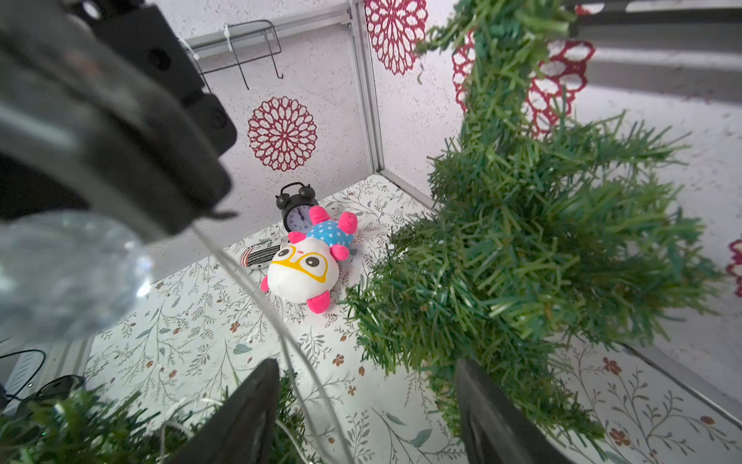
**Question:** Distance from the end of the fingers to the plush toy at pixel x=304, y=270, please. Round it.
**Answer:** around 35 centimetres

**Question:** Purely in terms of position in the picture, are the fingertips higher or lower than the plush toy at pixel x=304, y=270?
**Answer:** lower

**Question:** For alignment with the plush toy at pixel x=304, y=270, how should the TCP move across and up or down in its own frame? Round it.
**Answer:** 11 centimetres left; 16 centimetres down

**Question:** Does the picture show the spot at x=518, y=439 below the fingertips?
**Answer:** yes

